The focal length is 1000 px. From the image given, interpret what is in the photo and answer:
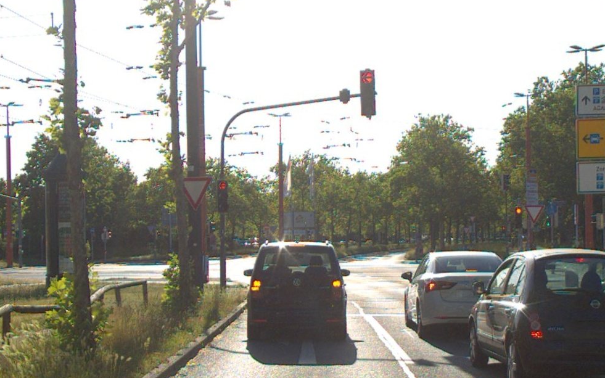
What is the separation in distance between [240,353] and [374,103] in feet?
39.6

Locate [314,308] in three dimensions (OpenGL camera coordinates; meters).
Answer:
(0.20, -1.90, -16.57)

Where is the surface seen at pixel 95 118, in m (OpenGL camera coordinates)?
(-2.54, 0.83, -12.36)

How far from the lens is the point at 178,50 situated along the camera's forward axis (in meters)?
21.1

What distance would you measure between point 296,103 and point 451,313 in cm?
1090

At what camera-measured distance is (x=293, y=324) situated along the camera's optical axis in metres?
16.6

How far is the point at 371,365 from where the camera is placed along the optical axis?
13058 mm

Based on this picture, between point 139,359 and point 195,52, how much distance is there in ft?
41.1

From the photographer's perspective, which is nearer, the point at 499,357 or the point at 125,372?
the point at 125,372

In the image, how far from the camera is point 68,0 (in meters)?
12.1

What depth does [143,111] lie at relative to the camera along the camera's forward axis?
36.1 m

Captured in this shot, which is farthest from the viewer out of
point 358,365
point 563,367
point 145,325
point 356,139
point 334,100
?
point 356,139

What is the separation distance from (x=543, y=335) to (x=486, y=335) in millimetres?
2092

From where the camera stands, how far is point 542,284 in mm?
10659

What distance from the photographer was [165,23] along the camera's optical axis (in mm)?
21377

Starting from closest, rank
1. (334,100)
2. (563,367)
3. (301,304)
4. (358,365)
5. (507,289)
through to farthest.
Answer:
(563,367) < (507,289) < (358,365) < (301,304) < (334,100)

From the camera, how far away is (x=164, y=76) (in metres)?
21.1

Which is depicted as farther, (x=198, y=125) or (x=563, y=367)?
(x=198, y=125)

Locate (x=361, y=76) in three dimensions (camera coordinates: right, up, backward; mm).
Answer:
(1508, 2734, -25589)

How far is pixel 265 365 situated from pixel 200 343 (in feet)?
6.57

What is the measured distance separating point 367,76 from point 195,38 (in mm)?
4754

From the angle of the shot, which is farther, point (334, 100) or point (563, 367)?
point (334, 100)

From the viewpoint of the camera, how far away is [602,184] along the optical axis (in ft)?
102
